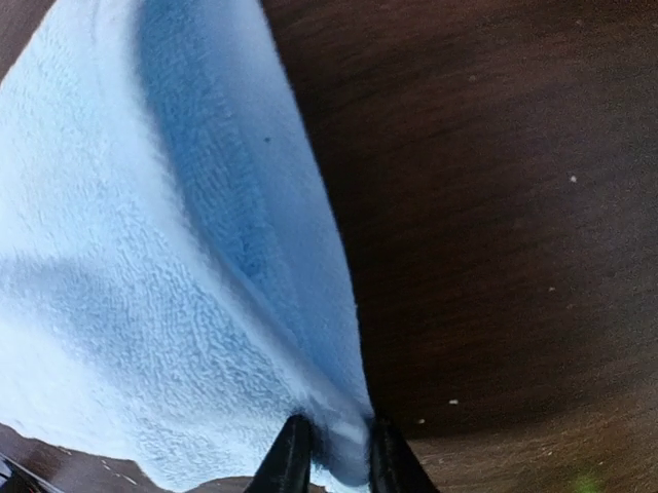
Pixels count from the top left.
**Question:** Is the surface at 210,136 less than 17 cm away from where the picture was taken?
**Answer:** yes

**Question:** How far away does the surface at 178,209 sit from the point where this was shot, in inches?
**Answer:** Depth: 2.9 in.

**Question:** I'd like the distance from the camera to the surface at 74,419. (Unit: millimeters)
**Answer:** Roughly 127 mm.

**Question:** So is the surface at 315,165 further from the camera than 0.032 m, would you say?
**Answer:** yes

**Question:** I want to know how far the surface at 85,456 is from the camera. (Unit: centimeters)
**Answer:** Roughly 17.1 cm.

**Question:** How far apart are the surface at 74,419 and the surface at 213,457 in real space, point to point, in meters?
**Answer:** Around 0.090 m, point to point.

